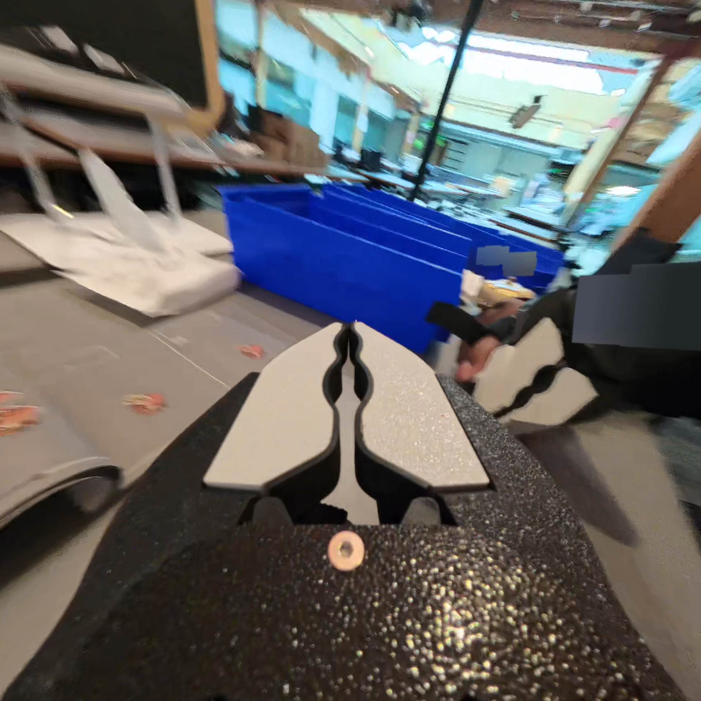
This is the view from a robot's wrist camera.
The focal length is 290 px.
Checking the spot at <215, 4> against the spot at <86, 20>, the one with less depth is the spot at <86, 20>.
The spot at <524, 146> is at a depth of four thousand nine hundred ninety-seven millimetres.
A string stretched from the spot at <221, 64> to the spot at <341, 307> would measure six thousand seven hundred thirty-nine millimetres.
